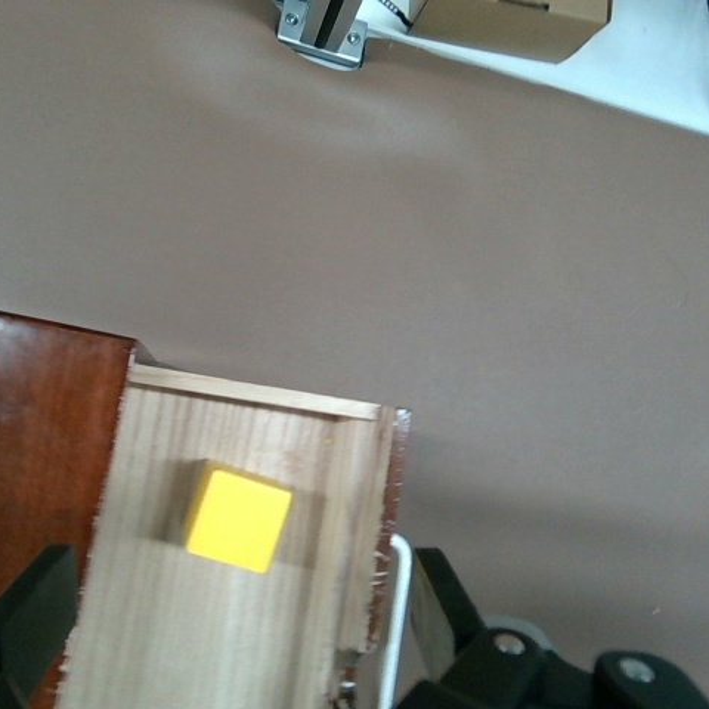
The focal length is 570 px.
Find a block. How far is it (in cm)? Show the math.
Pixel: (238, 517)
Opposite edges: (192, 506), (279, 535)
Apparent size = √((279 - 192)² + (535 - 506)²) = 92 px
Real size ≈ 5.3 cm
Distance = focal length × real size / apparent size = 570 × 5.3 / 92 = 32.8 cm
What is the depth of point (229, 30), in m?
0.510
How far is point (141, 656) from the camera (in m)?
0.361
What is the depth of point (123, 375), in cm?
27.6
